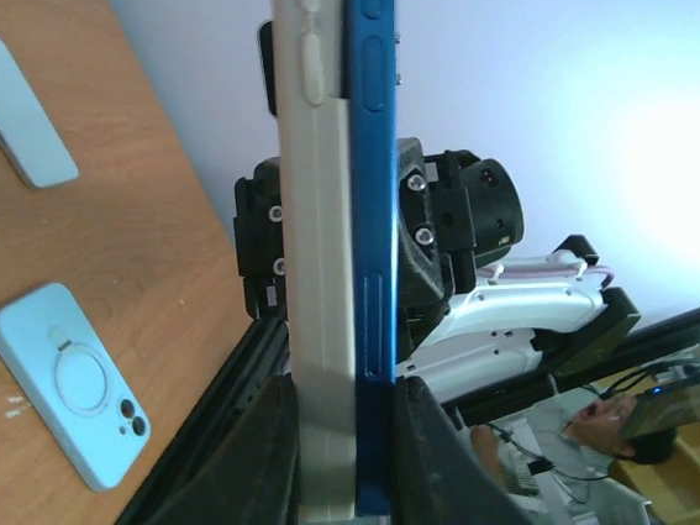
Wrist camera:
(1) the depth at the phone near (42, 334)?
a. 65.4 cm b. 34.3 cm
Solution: b.
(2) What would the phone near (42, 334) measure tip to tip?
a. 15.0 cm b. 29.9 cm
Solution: a.
